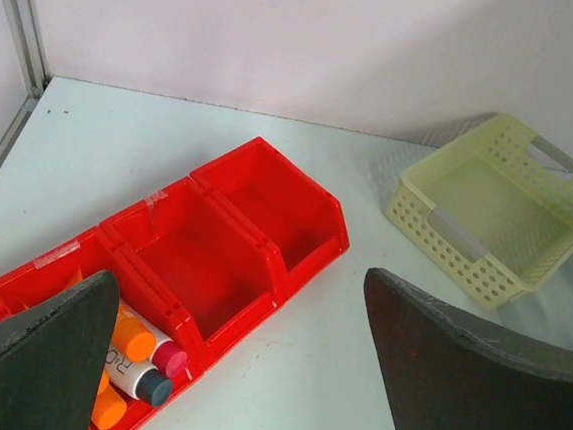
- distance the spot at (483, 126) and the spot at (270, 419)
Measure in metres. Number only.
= 0.546
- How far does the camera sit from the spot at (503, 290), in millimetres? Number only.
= 543
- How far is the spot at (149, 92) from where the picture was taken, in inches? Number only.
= 27.8
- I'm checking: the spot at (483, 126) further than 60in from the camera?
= No
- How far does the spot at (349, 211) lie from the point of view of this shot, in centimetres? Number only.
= 63.6
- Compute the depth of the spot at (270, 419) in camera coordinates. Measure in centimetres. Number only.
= 43.0
